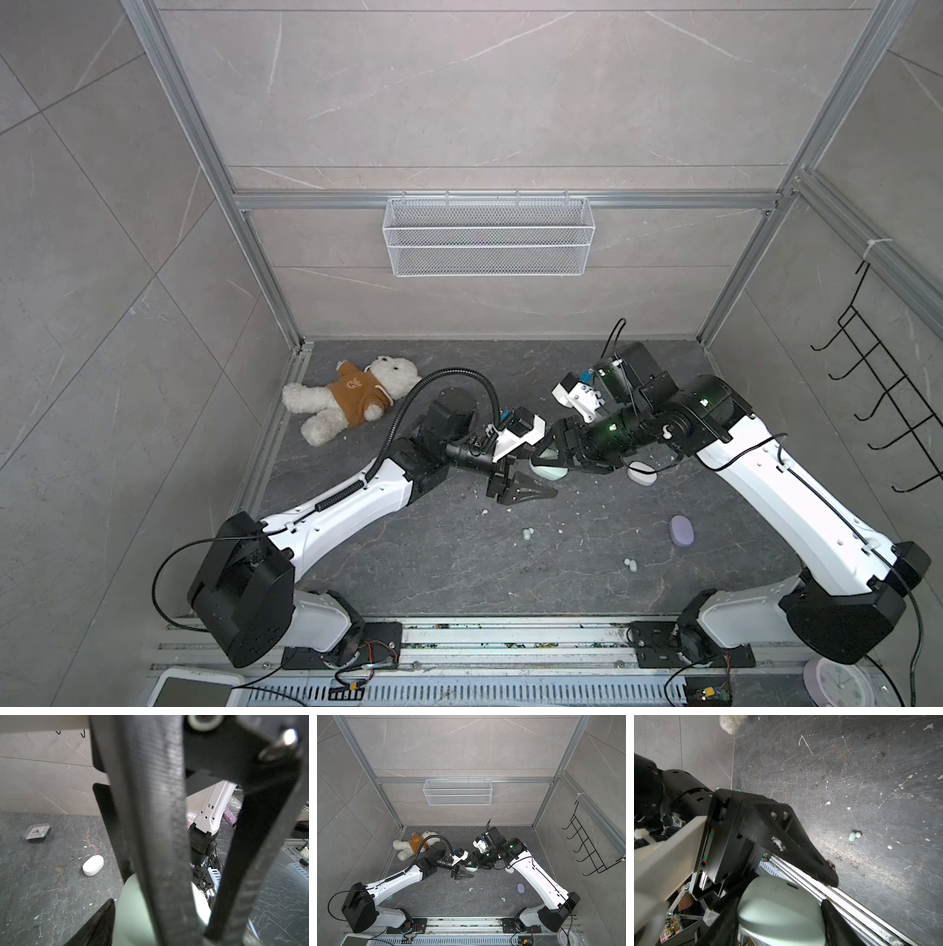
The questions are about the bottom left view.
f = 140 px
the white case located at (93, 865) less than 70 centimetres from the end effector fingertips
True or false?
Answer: True
